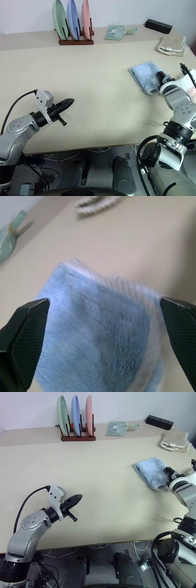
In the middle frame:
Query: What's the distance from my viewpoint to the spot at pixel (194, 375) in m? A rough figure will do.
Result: 0.07 m
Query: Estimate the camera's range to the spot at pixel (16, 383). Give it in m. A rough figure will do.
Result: 0.06 m
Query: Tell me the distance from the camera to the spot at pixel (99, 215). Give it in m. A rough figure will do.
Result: 0.28 m
